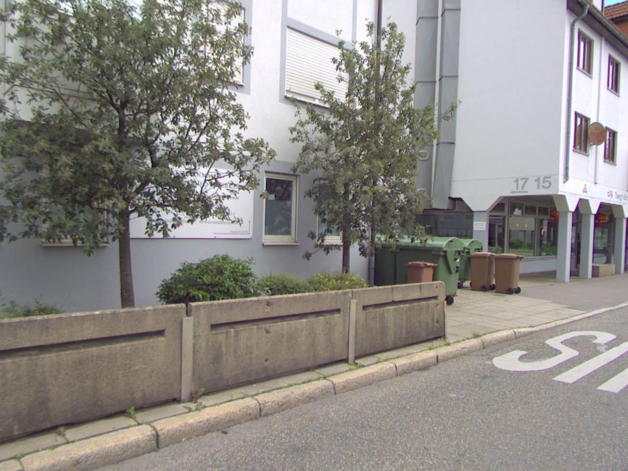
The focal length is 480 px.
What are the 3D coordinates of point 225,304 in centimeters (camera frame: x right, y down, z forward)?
(-115, 86, 609)

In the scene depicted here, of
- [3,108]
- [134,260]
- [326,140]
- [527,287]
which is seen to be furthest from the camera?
[527,287]

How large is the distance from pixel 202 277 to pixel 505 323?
5220 mm

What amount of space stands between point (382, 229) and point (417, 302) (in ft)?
10.8

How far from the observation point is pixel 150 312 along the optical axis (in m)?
7.49

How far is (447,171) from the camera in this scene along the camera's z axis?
19.3m

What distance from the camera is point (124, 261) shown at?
6031mm

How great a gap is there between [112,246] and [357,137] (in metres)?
4.79

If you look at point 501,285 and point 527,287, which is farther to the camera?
point 527,287

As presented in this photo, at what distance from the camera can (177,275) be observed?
6123 millimetres

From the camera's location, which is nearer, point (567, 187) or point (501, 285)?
point (501, 285)

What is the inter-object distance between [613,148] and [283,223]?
56.1 feet

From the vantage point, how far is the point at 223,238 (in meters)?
8.55

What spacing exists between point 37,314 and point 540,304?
10.3 meters

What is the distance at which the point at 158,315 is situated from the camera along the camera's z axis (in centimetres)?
739

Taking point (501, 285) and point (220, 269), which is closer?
point (220, 269)

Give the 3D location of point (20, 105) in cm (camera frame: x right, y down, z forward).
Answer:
(-364, -156, 563)

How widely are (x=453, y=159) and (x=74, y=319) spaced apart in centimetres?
1593

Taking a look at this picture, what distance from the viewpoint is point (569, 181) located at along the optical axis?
1699cm

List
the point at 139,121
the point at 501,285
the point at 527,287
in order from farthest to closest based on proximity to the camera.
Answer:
the point at 527,287 → the point at 501,285 → the point at 139,121

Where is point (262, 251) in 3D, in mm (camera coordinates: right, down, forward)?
(-1006, 308, 9214)

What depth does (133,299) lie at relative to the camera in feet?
24.1

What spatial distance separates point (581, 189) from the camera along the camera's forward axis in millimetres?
17903
